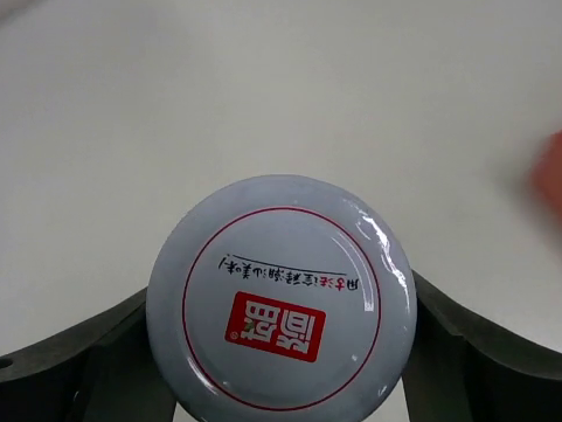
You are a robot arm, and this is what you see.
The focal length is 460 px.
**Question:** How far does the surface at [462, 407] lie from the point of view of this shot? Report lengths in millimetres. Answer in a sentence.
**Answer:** In this image, the depth of the surface at [462, 407] is roughly 75 mm.

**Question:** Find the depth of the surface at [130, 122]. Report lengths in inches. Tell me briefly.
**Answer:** The depth of the surface at [130, 122] is 17.3 in.

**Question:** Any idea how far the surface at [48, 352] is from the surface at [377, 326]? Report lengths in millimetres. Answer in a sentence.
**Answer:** The actual distance between the surface at [48, 352] and the surface at [377, 326] is close to 64 mm.

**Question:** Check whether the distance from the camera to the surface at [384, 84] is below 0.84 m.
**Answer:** Yes

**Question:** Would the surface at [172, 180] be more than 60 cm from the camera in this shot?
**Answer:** No

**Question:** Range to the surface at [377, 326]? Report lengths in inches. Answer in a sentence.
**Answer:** The camera sees the surface at [377, 326] at a depth of 3.8 in.

